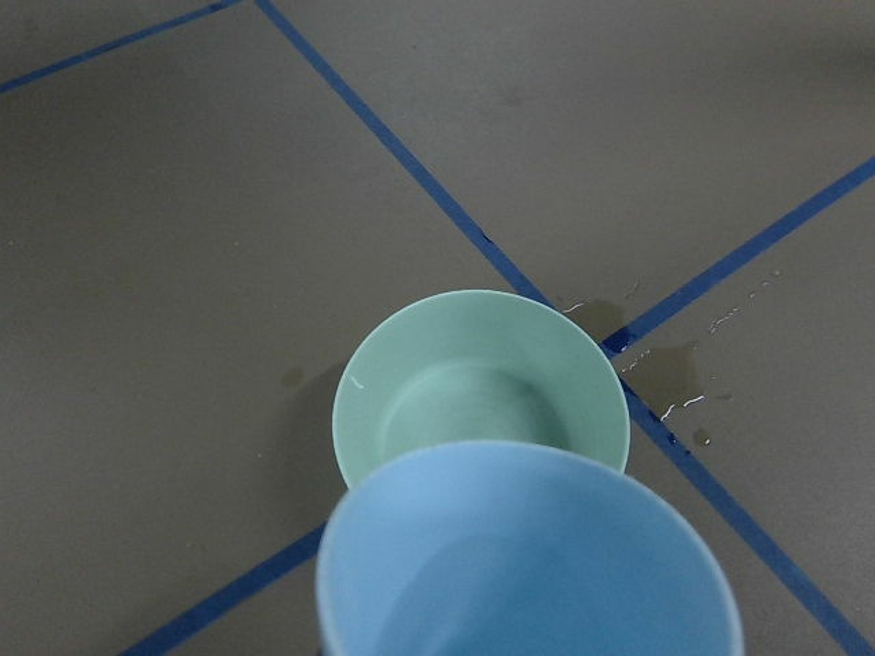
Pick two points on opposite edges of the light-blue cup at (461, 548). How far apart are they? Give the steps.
Physical span ≈ 9.5 cm
Edges: (320, 548), (707, 548)
Apparent span = 707 - 320 = 387 px
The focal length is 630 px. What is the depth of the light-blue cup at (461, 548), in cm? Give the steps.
Distance = focal length × physical span / apparent span = 630 × 9.5 / 387 = 15.5 cm
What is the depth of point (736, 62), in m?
0.430
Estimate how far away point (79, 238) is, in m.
0.367
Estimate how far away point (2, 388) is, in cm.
31.8
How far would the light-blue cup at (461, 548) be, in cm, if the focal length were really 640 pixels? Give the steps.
Distance = focal length × physical span / apparent span = 640 × 9.5 / 387 = 15.7 cm
